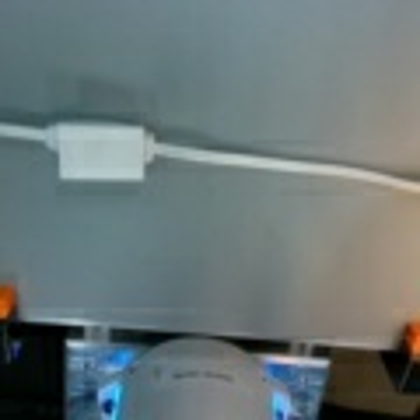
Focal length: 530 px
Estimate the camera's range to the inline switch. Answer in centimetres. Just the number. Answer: 28.2
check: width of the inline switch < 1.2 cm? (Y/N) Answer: N
